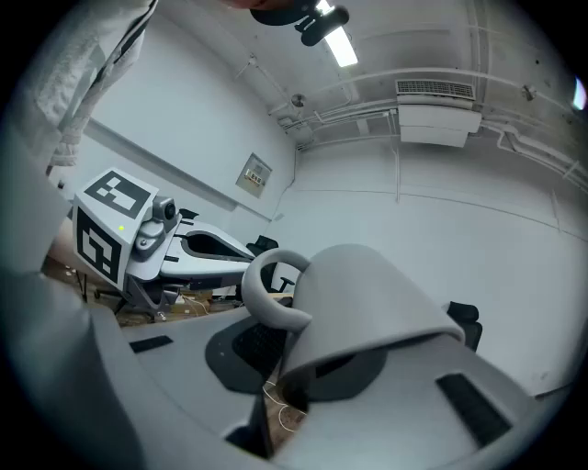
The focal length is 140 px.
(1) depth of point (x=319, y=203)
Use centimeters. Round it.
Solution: Approximately 198 centimeters.
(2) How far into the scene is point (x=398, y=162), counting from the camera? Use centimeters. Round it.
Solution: 137 centimeters, roughly.
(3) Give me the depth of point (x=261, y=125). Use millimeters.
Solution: Somewhere near 1707 millimeters.
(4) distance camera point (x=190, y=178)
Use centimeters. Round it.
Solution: Roughly 127 centimeters.
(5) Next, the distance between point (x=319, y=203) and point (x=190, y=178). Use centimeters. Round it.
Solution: Somewhere around 168 centimeters.
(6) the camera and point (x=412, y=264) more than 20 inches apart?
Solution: Yes.
